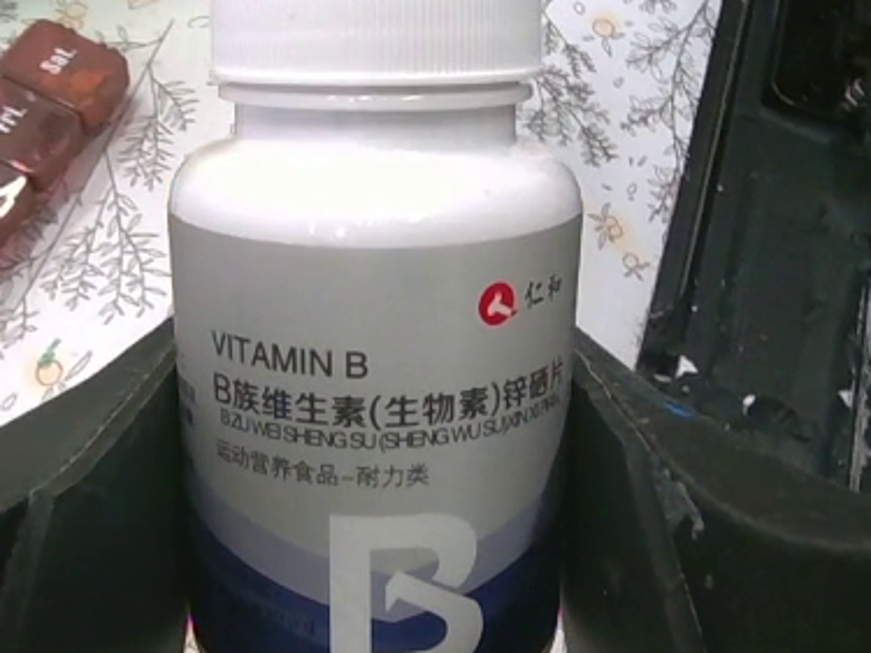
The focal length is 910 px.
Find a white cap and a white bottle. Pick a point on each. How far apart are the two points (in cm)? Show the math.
White cap: at (319, 26), depth: about 9.4 cm
White bottle: at (375, 249), depth: about 9.0 cm
Gap in the image plane: about 2.4 cm
Depth gap = 9.4 - 9.0 = 0.4 cm
Straight-line distance = sqrt(gap in the image plane^2 + depth gap^2) = sqrt(2.4^2 + 0.4^2) = 2.4 cm
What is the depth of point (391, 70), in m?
0.094
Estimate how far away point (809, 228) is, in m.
0.343
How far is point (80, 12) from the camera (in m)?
0.357
